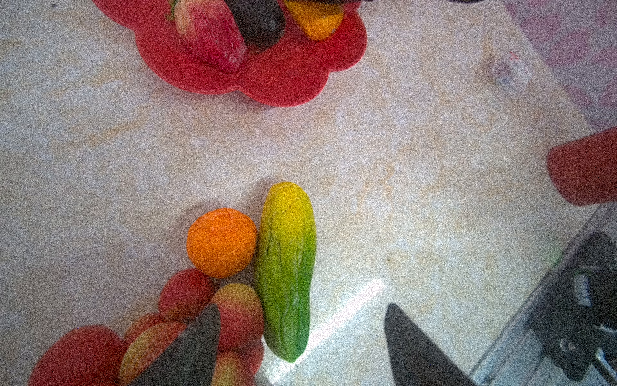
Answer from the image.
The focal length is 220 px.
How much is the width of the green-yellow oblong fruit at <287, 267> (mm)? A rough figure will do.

43 mm

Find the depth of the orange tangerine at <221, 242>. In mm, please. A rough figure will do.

149 mm

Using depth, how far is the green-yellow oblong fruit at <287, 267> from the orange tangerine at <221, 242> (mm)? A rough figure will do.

49 mm

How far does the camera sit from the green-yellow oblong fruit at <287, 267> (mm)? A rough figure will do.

155 mm

